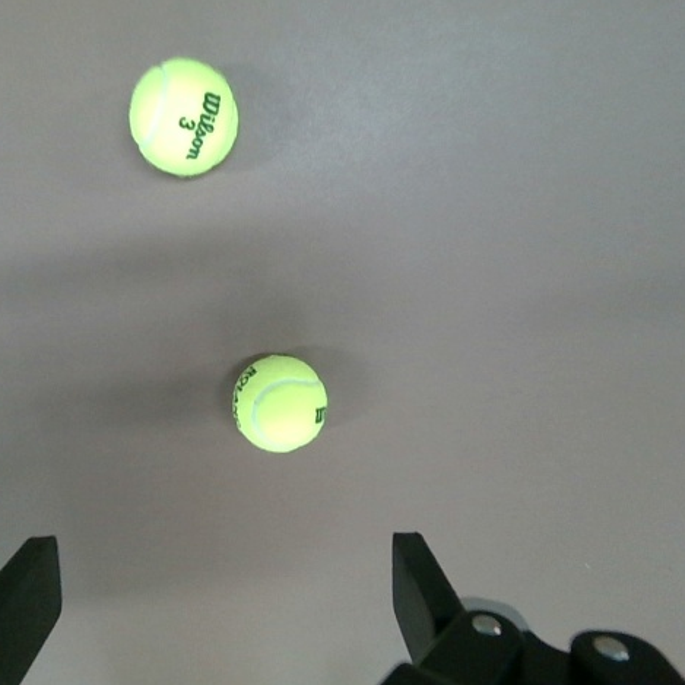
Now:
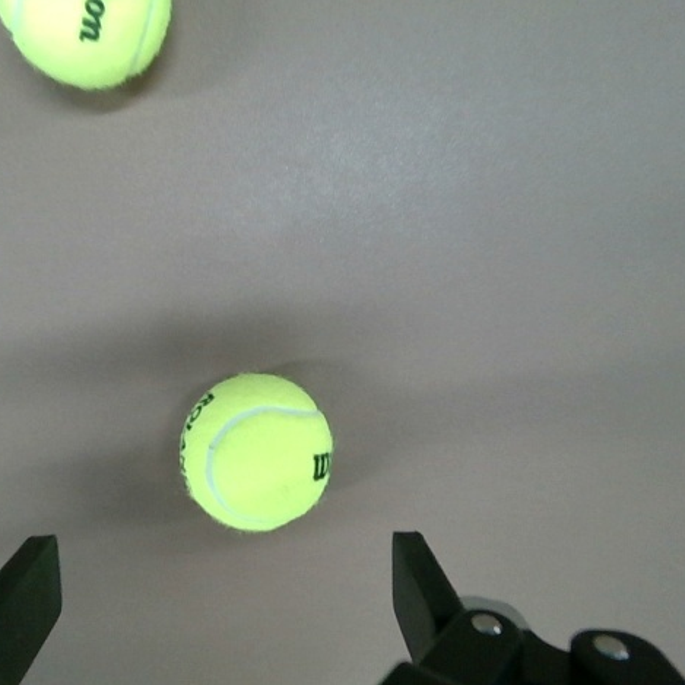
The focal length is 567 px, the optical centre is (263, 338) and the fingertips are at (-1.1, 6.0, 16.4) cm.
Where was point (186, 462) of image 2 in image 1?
[238, 410]
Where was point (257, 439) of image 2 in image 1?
[282, 398]
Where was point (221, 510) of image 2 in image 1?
[258, 439]
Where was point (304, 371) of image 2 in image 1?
[311, 352]
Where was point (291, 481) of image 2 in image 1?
[301, 423]
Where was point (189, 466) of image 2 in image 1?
[240, 413]
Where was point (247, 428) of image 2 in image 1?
[277, 392]
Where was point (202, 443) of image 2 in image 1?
[249, 399]
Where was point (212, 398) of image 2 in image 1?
[255, 371]
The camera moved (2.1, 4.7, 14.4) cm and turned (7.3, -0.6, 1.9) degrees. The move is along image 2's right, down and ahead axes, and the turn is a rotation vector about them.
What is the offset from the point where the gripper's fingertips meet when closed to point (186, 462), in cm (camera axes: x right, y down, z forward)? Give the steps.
Match in image 1: (238, 410)
Lens distortion: small
With the camera's turn undone = (238, 410) rotated by (-7.3, 0.6, -1.9) degrees = (247, 486)
Parallax in x = 247 − 186 = 61 px
Pixels from centre = 247 − 263 = -16 px
Depth = (focal length × move right − pixels from centre × move ahead) / parallax = (567 × 2.1 − (-16) × 14.4) / 61 = (1190.7 − (-230.4)) / 61 = 1421.1 / 61 = 23.3 cm
Right of the camera = (x − centre x) × depth / focal length = (186 − 263) × 23.3 / 567 = -3.2 cm
Down from the camera = (y − centre y) × depth / focal length = (462 − 338) × 23.3 / 567 = 5.1 cm
Offset = (right, down, depth) − fingertips = (-3.2, 5.1, 23.3) − (-1.1, 6.0, 16.4) = (-2.1, -0.9, 6.9) cm
Would the fingertips close on that exact spot? no
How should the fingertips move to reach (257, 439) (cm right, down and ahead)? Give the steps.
Match in image 1: (282, 398)
Lens distortion: small
With the camera's turn undone = (282, 398) rotated by (-7.3, 0.6, -1.9) degrees = (292, 472)
Parallax in x = 292 − 257 = 35 px
Pixels from centre = 292 − 263 = 29 px
Depth = (focal length × move right − pixels from centre × move ahead) / parallax = (567 × 2.1 − 29 × 14.4) / 35 = (1190.7 − 417.6) / 35 = 773.1 / 35 = 22.1 cm
Right of the camera = (x − centre x) × depth / focal length = (257 − 263) × 22.1 / 567 = -0.2 cm
Down from the camera = (y − centre y) × depth / focal length = (439 − 338) × 22.1 / 567 = 3.9 cm
Offset = (right, down, depth) − fingertips = (-0.2, 3.9, 22.1) − (-1.1, 6.0, 16.4) = (0.9, -2.1, 5.7) cm
Would the fingertips close on that exact spot? no
